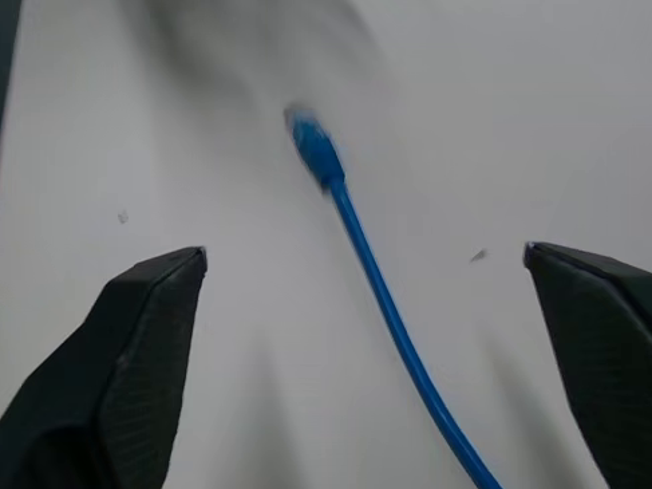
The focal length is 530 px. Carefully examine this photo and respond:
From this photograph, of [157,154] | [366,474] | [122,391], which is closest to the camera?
[122,391]

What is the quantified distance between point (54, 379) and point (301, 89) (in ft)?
0.587

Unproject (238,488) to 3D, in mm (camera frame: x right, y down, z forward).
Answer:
(-23, 63, 140)

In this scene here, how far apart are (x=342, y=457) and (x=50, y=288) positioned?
10.4 centimetres

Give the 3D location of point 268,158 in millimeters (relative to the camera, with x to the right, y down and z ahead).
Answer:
(-22, -33, 198)

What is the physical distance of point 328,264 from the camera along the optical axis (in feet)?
0.574

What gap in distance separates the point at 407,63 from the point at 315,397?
155 millimetres

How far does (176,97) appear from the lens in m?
0.213

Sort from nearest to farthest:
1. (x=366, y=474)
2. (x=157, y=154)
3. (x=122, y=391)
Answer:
1. (x=122, y=391)
2. (x=366, y=474)
3. (x=157, y=154)

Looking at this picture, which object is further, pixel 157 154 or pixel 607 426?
pixel 157 154

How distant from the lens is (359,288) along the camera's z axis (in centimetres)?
17.1

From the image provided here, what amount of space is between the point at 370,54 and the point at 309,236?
0.105 meters

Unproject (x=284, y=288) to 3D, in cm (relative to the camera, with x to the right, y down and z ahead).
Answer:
(-1.3, 1.4, 17.0)

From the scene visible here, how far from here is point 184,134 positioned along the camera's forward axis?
0.202 m

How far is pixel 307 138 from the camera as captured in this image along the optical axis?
0.193 m

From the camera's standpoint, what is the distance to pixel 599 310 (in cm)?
8.0

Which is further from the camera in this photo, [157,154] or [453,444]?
[157,154]

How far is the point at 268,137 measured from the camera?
8.02 inches

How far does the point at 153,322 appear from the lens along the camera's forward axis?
0.074m

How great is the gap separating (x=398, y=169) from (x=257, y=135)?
0.056 metres

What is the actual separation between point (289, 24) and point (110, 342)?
0.211m

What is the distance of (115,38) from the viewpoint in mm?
227
